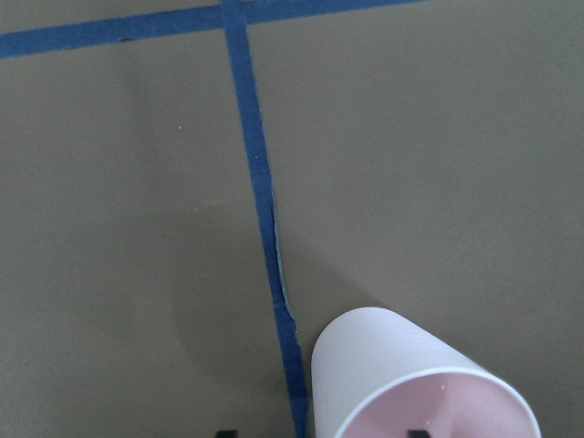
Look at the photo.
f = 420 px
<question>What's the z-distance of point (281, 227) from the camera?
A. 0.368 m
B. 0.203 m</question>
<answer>B</answer>
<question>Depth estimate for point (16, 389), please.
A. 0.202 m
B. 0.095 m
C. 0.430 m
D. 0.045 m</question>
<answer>A</answer>
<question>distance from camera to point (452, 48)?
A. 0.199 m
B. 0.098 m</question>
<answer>A</answer>
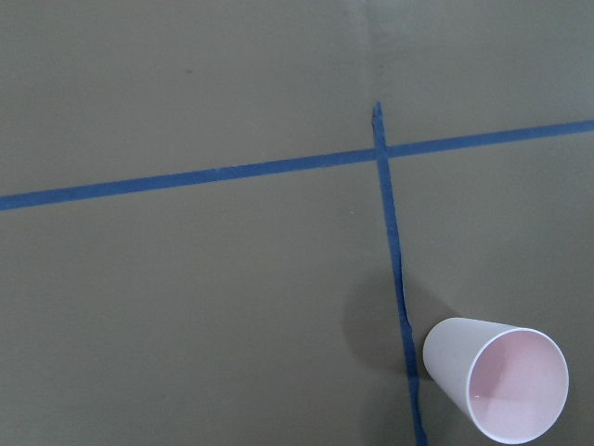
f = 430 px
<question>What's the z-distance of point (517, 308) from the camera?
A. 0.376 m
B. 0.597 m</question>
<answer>A</answer>
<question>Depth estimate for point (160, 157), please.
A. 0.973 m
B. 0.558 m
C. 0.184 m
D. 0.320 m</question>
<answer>D</answer>
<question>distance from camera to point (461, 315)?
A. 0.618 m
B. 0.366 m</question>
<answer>B</answer>
